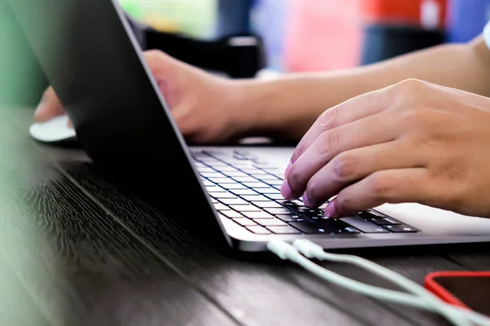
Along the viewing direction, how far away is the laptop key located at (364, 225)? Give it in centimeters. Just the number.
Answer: 58.7
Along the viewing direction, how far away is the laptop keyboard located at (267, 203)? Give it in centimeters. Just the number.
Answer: 62.2
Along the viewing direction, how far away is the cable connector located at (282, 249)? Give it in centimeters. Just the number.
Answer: 52.7
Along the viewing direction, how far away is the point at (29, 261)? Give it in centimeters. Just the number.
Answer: 52.3
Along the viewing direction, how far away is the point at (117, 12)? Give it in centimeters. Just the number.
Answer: 54.0
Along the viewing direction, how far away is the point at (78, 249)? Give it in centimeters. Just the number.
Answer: 54.3
